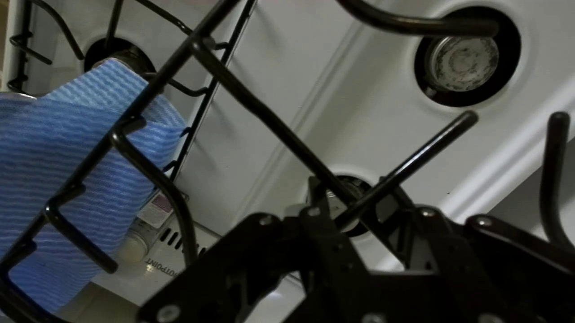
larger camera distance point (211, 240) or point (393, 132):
point (211, 240)
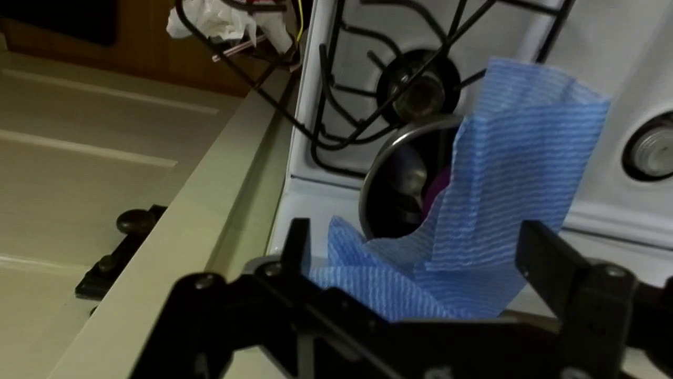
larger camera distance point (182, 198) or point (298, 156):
point (182, 198)
